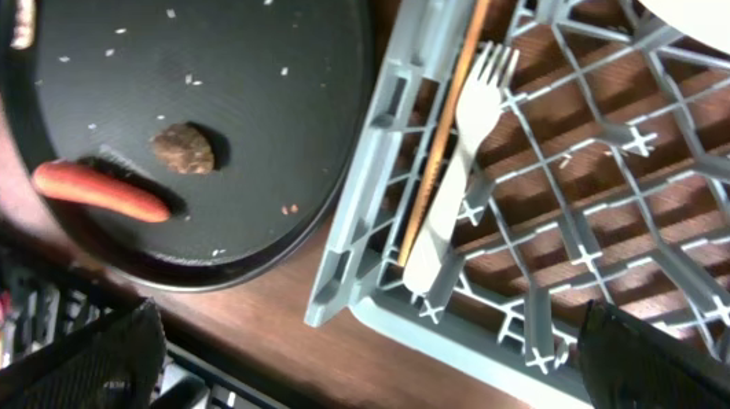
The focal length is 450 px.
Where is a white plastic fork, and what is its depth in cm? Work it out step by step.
Position in the image: (477, 111)
Edge pixels: (417, 292), (500, 45)
Apparent span = sqrt((500 - 417)**2 + (292 - 45)**2) = 261 px
Actual span ~ 16.1 cm
Depth = focal length * actual span / apparent span = 450 * 16.1 / 261 = 27.8 cm
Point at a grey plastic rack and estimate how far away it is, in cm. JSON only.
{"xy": [532, 346], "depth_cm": 20.6}
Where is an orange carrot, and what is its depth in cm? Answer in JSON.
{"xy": [68, 181], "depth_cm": 37.3}
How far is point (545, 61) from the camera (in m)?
0.272
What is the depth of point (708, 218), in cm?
25.4
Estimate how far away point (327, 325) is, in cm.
34.7
